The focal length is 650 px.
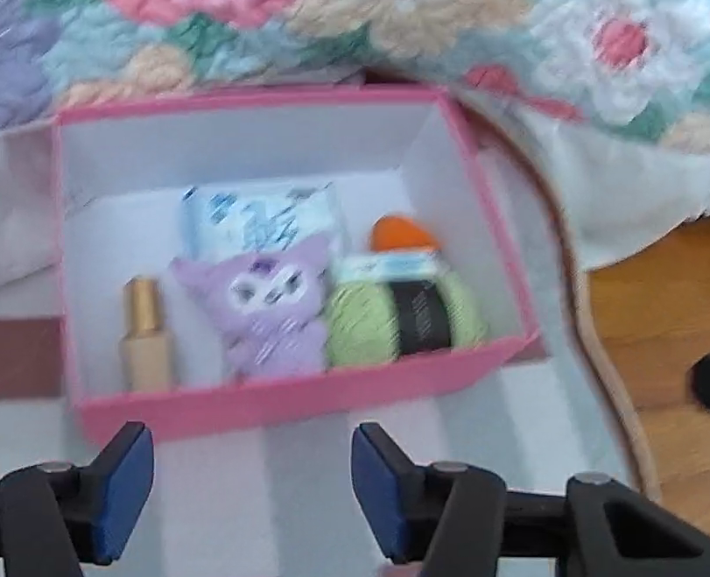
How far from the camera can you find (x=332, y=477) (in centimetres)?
43.6

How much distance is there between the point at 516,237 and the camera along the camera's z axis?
1.881ft

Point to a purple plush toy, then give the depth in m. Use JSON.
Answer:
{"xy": [273, 308], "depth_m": 0.410}

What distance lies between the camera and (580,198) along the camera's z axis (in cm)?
54.7

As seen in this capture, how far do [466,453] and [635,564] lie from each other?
415 mm

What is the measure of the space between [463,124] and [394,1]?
0.14 metres

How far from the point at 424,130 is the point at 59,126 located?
283 millimetres

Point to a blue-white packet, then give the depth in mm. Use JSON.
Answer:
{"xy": [263, 212], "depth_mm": 520}

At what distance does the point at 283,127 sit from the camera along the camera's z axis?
0.48 meters

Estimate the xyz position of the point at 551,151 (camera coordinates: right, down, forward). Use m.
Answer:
(0.164, -0.110, 0.515)

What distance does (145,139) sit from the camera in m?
0.44

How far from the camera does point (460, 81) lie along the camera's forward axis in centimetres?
48.8

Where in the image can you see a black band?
(407, 317)

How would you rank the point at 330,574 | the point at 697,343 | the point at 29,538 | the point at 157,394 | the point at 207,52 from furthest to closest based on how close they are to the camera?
the point at 697,343, the point at 207,52, the point at 330,574, the point at 157,394, the point at 29,538

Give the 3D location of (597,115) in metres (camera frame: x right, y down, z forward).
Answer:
(0.194, -0.133, 0.478)

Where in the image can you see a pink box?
[293,406]

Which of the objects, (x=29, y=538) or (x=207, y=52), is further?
(x=207, y=52)

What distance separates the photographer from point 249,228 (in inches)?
19.74

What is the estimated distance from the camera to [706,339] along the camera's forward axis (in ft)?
2.02

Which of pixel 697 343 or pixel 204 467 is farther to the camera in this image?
pixel 697 343

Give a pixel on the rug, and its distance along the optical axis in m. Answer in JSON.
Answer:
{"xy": [223, 533], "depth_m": 0.395}

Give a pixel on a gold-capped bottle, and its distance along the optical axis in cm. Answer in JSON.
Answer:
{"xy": [146, 332], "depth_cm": 42.5}

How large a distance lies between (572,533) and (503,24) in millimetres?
394
